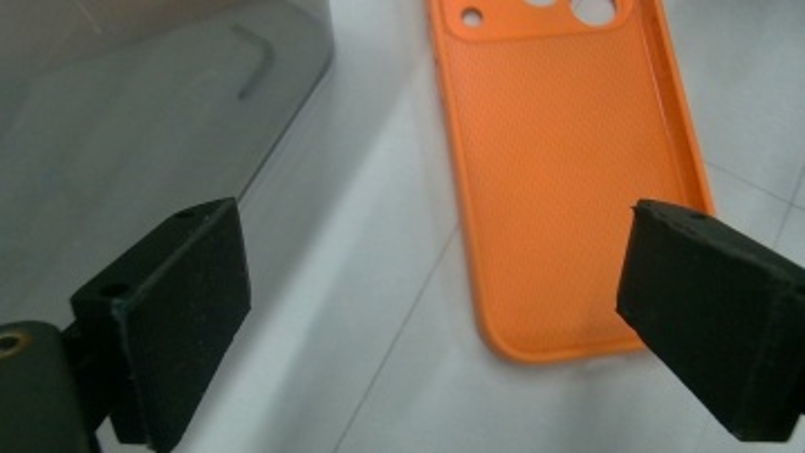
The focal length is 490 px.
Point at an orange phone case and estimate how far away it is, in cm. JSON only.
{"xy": [570, 135], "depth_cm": 15.6}
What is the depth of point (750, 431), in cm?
7.2
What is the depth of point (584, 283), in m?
0.146
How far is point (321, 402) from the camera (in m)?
0.139
